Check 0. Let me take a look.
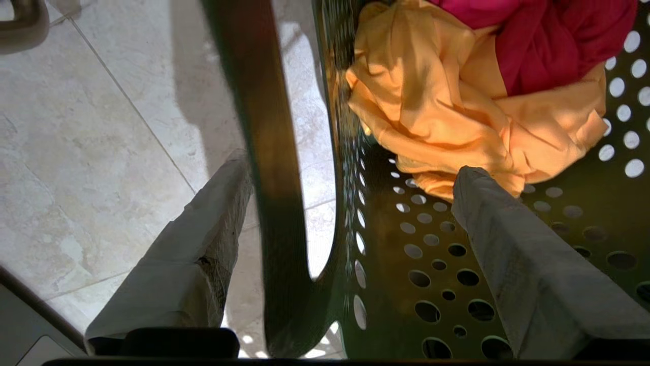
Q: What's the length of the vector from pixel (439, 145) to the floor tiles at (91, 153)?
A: Approximately 50.4 cm.
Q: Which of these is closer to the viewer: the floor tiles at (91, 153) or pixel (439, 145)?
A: pixel (439, 145)
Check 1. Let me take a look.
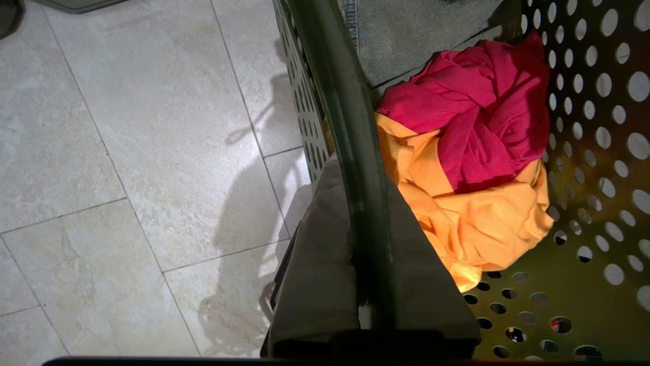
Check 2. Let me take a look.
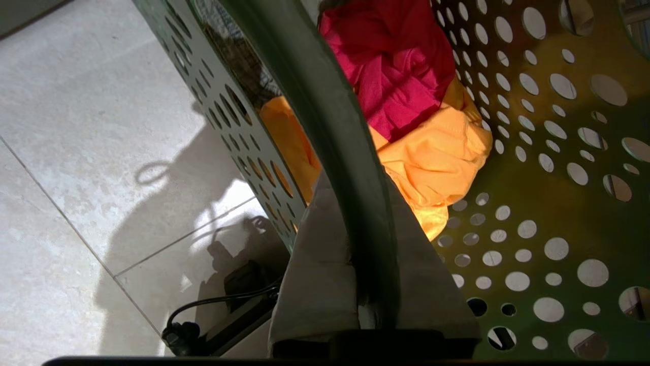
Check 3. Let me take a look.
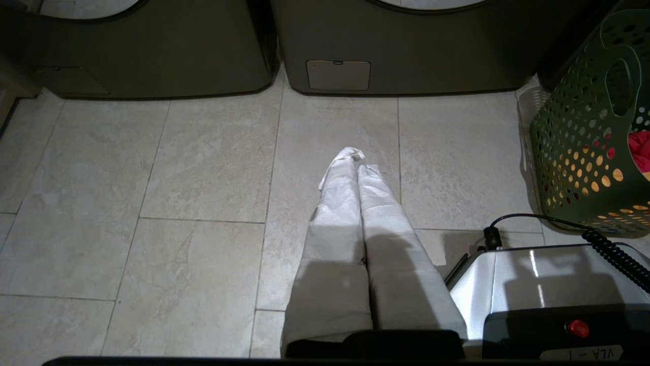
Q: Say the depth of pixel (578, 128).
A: Looks like 69.6 cm.
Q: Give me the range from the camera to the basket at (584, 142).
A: 67.4 cm.
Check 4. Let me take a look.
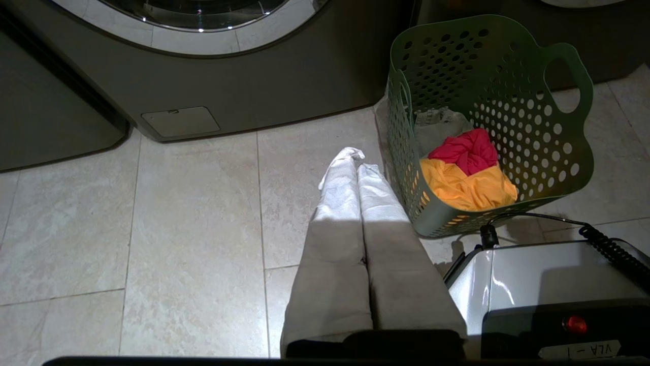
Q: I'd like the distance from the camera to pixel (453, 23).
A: Roughly 65.3 cm.
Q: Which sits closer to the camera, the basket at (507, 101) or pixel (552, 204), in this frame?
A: The basket at (507, 101) is in front.
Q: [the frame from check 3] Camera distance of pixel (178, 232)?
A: The camera is 90.5 cm from pixel (178, 232).
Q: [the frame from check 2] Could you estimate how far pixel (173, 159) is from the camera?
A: Estimated at 63.0 cm.
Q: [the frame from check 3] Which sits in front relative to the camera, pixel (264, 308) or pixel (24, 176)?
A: That's pixel (264, 308).
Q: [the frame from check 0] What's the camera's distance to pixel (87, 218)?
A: That's 56.1 cm.
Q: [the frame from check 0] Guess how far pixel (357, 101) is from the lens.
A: I'd estimate 29.9 cm.
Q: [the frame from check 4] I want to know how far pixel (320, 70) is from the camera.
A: About 79.3 cm from the camera.
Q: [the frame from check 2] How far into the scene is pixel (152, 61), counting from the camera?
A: Maybe 60.0 cm.
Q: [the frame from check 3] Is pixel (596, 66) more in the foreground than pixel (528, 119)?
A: Yes
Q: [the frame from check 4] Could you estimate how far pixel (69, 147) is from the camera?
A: It's 93.6 cm away.
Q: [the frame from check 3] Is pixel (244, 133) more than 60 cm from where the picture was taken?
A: Yes
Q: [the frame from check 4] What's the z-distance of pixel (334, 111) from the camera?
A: I'd say 96.3 cm.
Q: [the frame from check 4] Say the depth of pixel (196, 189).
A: 93.3 cm from the camera.
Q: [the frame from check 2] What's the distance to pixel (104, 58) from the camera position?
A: I'd estimate 58.0 cm.
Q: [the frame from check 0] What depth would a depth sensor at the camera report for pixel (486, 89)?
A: About 27.4 cm.
